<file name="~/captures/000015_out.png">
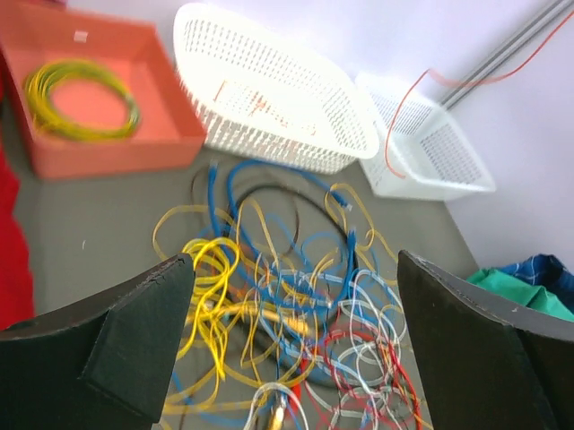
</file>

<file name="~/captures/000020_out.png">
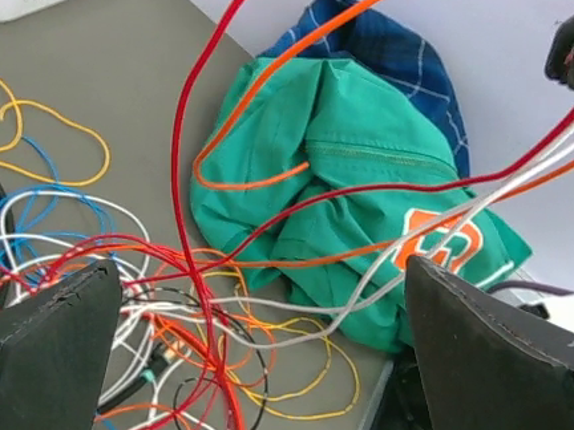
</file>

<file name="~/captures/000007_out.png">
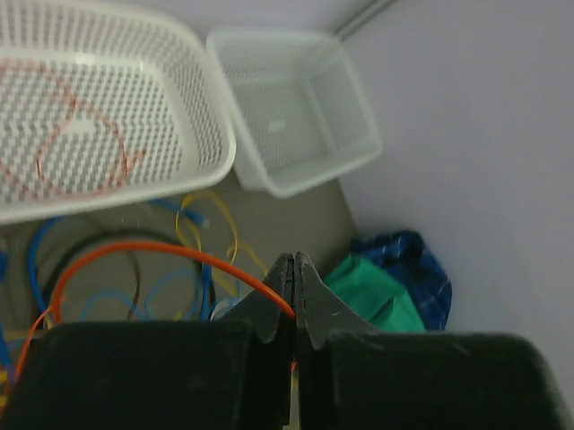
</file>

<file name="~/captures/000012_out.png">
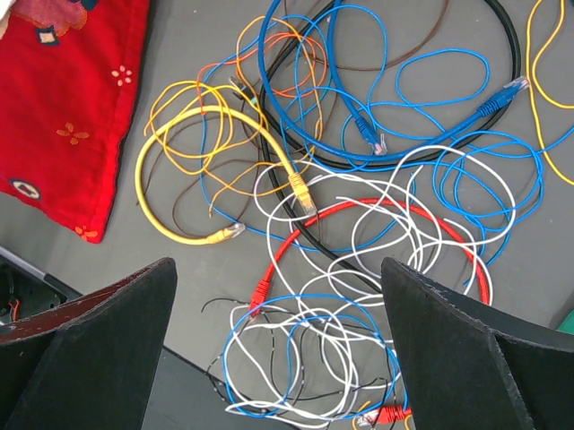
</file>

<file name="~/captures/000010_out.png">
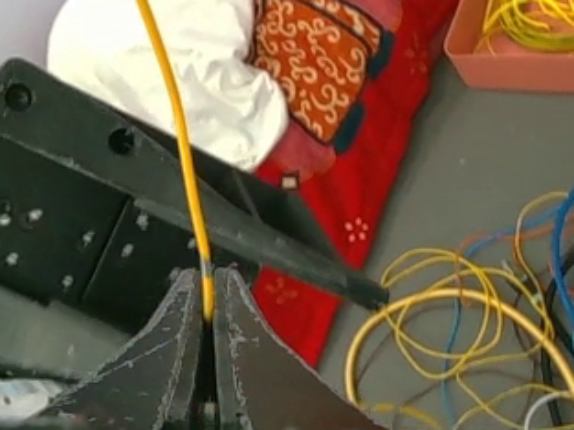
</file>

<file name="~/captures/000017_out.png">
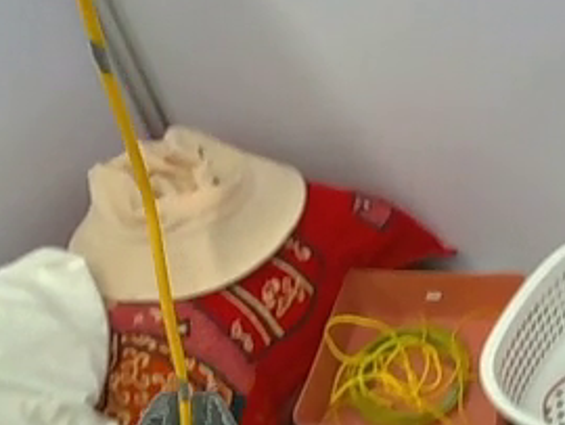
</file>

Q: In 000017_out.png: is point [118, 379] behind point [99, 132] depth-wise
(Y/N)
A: N
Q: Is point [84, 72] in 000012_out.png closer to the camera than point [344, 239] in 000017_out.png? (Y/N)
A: Y
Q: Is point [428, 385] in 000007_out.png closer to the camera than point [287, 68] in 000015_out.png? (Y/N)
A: Y
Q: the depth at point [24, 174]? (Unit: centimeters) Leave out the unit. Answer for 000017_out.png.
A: 93.3
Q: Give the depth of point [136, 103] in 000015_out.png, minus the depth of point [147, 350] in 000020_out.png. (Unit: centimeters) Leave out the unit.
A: 9.7
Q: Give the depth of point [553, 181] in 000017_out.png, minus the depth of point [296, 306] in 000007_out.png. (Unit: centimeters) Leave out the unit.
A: 71.3
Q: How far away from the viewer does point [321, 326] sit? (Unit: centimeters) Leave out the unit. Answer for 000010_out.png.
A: 67.0
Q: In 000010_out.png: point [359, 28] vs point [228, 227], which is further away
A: point [359, 28]
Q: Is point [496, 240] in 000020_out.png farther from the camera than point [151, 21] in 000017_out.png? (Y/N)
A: N
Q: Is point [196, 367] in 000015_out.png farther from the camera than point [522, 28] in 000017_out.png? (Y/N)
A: N
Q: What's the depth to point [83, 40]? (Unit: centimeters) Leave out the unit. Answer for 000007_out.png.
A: 44.9
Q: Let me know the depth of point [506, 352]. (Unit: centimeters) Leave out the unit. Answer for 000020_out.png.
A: 8.8
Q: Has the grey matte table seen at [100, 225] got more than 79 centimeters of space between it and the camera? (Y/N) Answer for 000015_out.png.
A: N
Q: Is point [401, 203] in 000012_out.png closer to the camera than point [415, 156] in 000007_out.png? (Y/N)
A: Y
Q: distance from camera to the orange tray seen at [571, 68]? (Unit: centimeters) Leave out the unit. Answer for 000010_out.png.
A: 62.5
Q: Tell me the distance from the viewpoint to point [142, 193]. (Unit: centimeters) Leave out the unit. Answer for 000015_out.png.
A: 41.1
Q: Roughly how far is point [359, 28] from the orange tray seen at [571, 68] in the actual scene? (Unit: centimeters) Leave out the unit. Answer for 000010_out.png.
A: 18.4
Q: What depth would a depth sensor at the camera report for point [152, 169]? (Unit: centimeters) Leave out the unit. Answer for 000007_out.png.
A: 50.0
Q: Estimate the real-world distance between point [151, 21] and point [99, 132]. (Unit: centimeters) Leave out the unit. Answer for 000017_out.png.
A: 14.9
